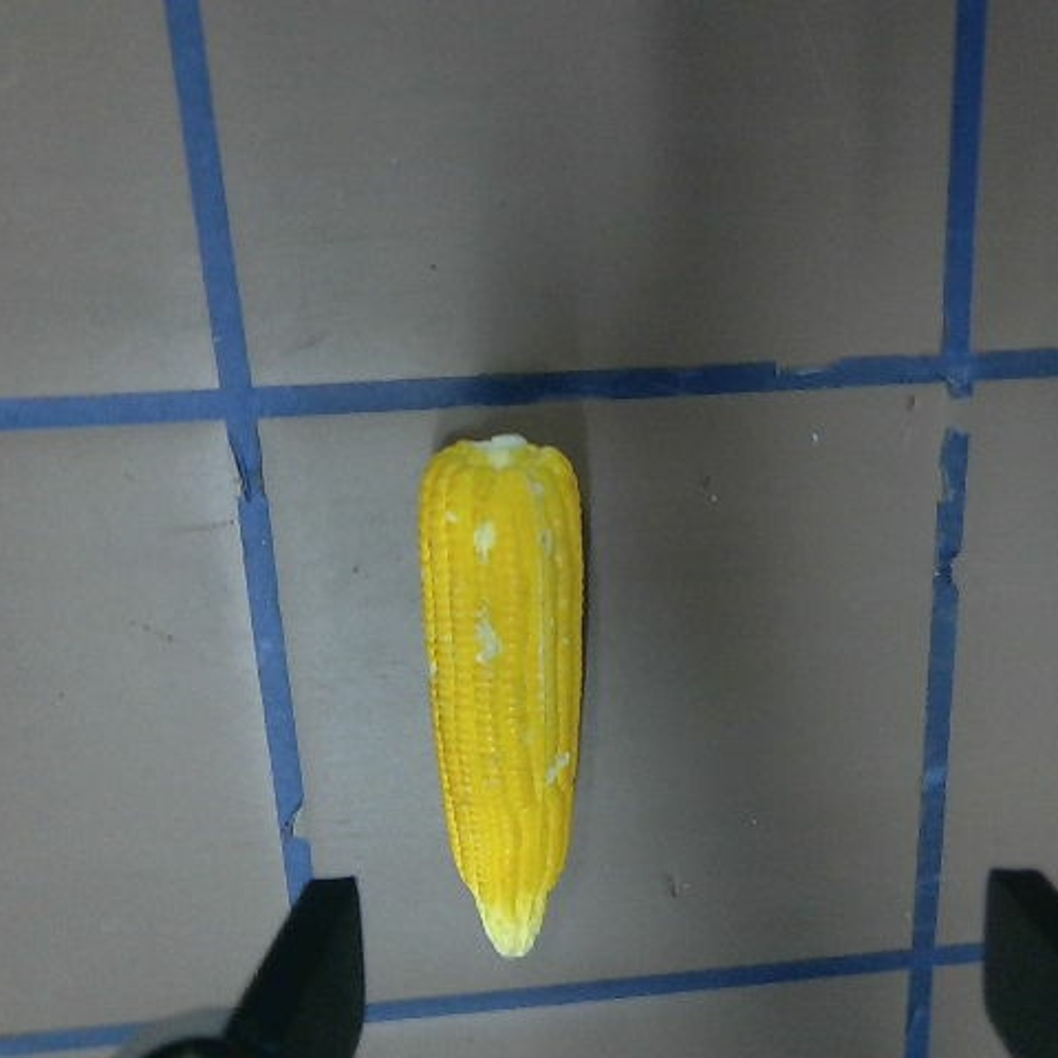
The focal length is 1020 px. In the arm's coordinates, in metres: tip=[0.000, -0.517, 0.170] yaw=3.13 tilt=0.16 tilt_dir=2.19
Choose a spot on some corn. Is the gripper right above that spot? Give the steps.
Corn: at (503, 684)
Spot straight below the gripper: (575, 587)
Offset right in the picture ≈ -0.025 m
Offset up in the picture ≈ -0.027 m
Picture right, in the arm's axes = (cos(yaw), sin(yaw)) = (cos(3.13), sin(3.13)) = (-1.000, 0.012)
Picture up, in the arm's axes = (-sin(yaw), cos(yaw)) = (-0.012, -1.000)
Move = offset right × picture right + offset up × picture up = -0.025 × (-1.000, 0.012) + (-0.027) × (-0.012, -1.000) = (0.025, 0.027) m
New position = tip + move = (0.000, -0.517) + (0.025, 0.027) = (0.025, -0.490) m
Distance to move = √(0.025² + 0.027²) = 0.037 m
Lined up (within 0.02 m)? 0.037 ≥ 0.02, so no
